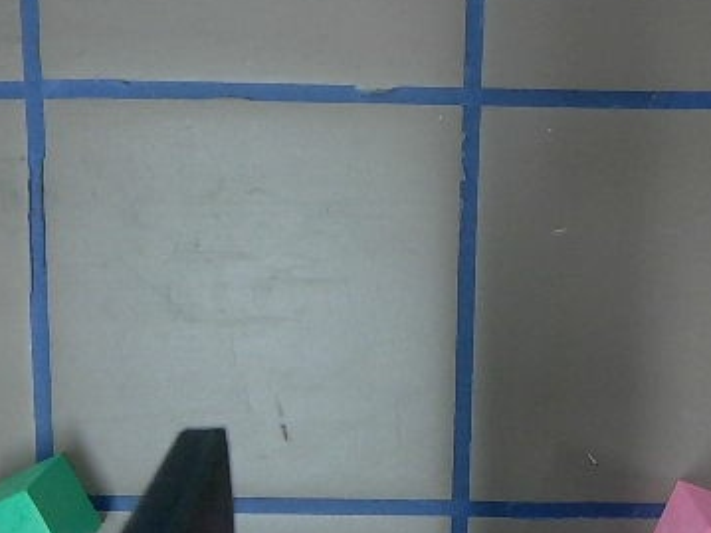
* **true distance pixel (10, 399) to pixel (559, 371) (cm):** 31
* **distance camera to pixel (426, 428) (cm):** 53
* **camera depth of pixel (519, 201) (cm):** 51
* **pixel (284, 389) observed depth (cm):** 54
